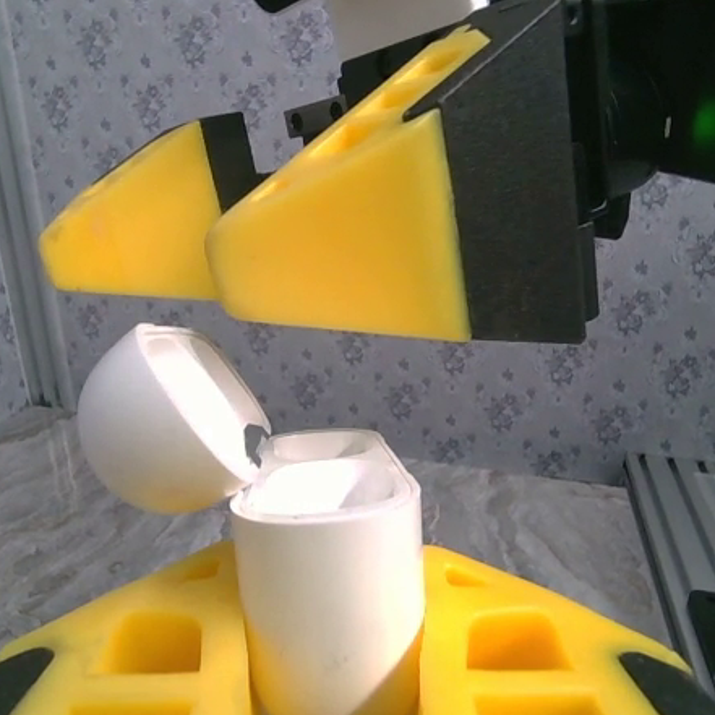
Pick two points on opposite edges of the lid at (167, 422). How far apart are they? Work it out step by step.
Physical span ≈ 2.2 cm
Endpoints: (98, 474), (235, 373)
Span in pixels = √((235 − 98)² + (474 − 373)²) = 170 px
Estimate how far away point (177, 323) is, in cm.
73.5
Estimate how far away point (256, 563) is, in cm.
6.6
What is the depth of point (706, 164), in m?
0.184
